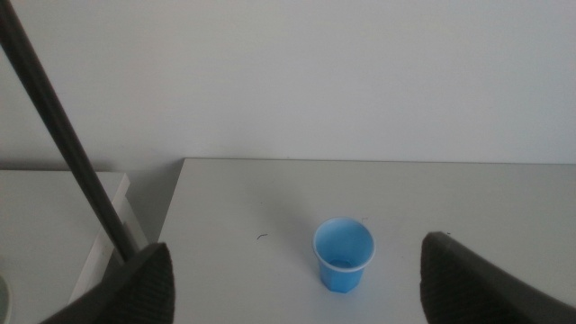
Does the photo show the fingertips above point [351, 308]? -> Yes.
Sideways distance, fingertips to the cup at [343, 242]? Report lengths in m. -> 0.064 m right.
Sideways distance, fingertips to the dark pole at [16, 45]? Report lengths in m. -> 0.195 m left.
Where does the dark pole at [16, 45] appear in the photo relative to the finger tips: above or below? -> The dark pole at [16, 45] appears above the finger tips in the photo.
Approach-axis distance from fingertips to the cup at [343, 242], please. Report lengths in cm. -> 32.8 cm or so.
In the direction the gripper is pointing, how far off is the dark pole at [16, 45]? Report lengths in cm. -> 20.2 cm or so.
